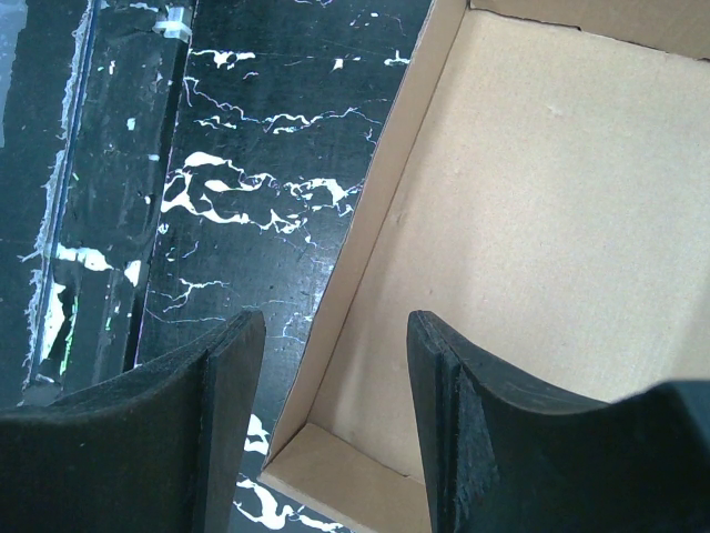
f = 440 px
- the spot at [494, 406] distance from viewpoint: 7.1 centimetres
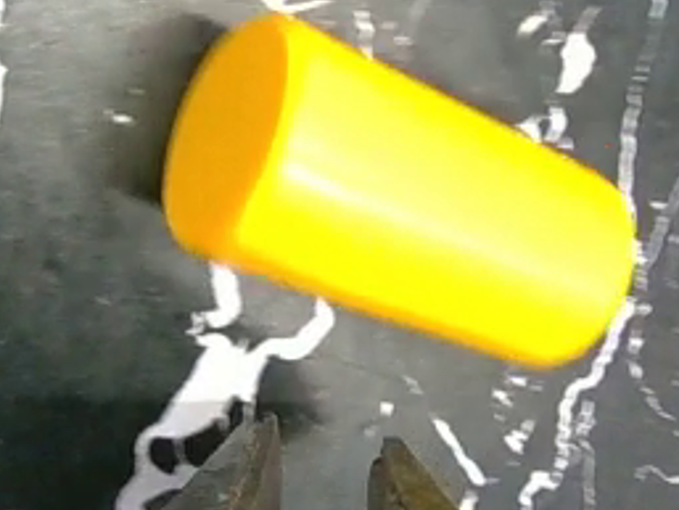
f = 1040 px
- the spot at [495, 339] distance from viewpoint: 13.8 centimetres
